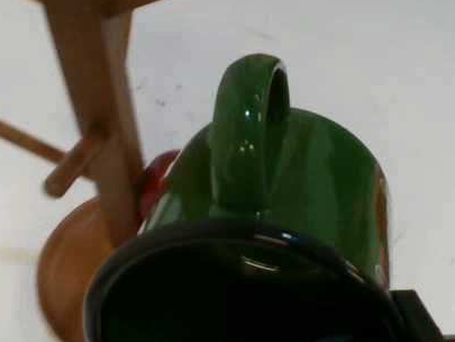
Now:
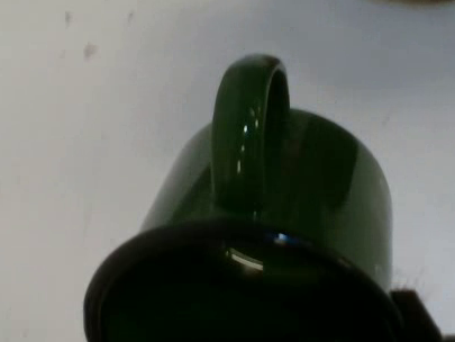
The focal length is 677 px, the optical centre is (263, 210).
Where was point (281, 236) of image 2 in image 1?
moved
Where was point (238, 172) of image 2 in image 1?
moved
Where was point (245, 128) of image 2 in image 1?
moved
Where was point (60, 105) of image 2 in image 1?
out of view
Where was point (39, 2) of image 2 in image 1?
out of view
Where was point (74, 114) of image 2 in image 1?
out of view
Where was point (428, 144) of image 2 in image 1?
out of view
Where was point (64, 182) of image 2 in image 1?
out of view
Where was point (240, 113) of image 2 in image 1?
moved
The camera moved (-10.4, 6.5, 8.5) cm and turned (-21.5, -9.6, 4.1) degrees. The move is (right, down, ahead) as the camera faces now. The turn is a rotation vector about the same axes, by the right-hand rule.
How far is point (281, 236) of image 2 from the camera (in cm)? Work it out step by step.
Match in image 1: it moved, so can't triangulate
Depth by eye ≈ 14.3 cm
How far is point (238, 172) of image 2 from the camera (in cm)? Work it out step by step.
Match in image 1: it moved, so can't triangulate
Depth by eye ≈ 14.5 cm
